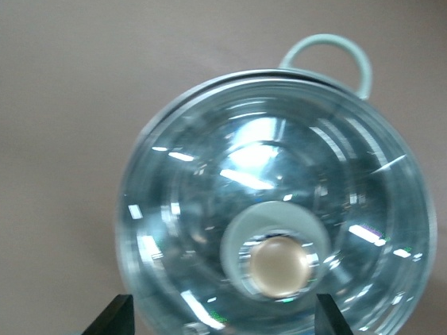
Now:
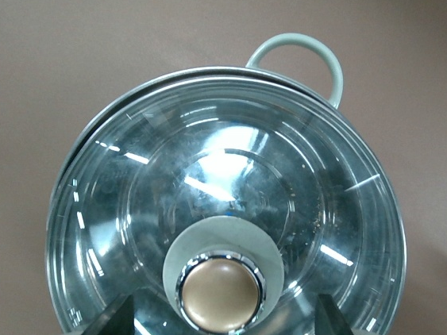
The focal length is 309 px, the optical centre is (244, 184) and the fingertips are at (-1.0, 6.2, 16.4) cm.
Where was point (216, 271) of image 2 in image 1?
[274, 247]
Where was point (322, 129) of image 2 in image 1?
[350, 120]
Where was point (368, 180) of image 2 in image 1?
[394, 162]
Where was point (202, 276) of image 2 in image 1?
[263, 251]
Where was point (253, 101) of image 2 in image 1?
[286, 97]
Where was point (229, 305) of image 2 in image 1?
[286, 275]
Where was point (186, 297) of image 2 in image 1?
[250, 269]
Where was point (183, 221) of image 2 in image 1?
[225, 209]
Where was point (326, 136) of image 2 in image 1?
[354, 126]
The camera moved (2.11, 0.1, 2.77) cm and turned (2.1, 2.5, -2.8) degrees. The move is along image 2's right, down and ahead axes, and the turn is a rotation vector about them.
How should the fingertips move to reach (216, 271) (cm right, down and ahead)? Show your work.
In image 1: (274, 247)
Lens distortion: small
With the camera's turn undone = (274, 247) rotated by (-2.1, -2.5, 2.8) degrees = (257, 260)
Parallax in x = 257 − 216 = 41 px
Pixels from centre = 257 − 244 = 13 px
Depth = (focal length × move right − pixels from centre × move ahead) ÷ parallax = (309 × 2.11 − 13 × 2.77) ÷ 41 = (651.99 − 36.01) ÷ 41 = 615.98 ÷ 41 = 15.0 cm
Right of the camera = (x − centre x) × depth ÷ focal length = (216 − 244) × 15.0 ÷ 309 = -1.4 cm
Down from the camera = (y − centre y) × depth ÷ focal length = (271 − 184) × 15.0 ÷ 309 = 4.2 cm
Offset = (right, down, depth) − fingertips = (-1.4, 4.2, 15.0) − (-1.0, 6.2, 16.4) = (-0.4, -2.0, -1.4) cm
If I closed now, would that point be between the fingertips? no
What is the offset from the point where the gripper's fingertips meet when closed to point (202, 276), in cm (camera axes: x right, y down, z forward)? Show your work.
In image 1: (263, 251)
Lens distortion: small
With the camera's turn undone = (263, 251) rotated by (-2.1, -2.5, 2.8) degrees = (246, 263)
Parallax in x = 246 − 202 = 44 px
Pixels from centre = 246 − 244 = 2 px
Depth = (focal length × move right − pixels from centre × move ahead) ÷ parallax = (309 × 2.11 − 2 × 2.77) ÷ 44 = (651.99 − 5.54) ÷ 44 = 646.45 ÷ 44 = 14.7 cm
Right of the camera = (x − centre x) × depth ÷ focal length = (202 − 244) × 14.7 ÷ 309 = -2.0 cm
Down from the camera = (y − centre y) × depth ÷ focal length = (276 − 184) × 14.7 ÷ 309 = 4.4 cm
Offset = (right, down, depth) − fingertips = (-2.0, 4.4, 14.7) − (-1.0, 6.2, 16.4) = (-1.0, -1.8, -1.7) cm
If I closed now, would that point be between the fingertips? no
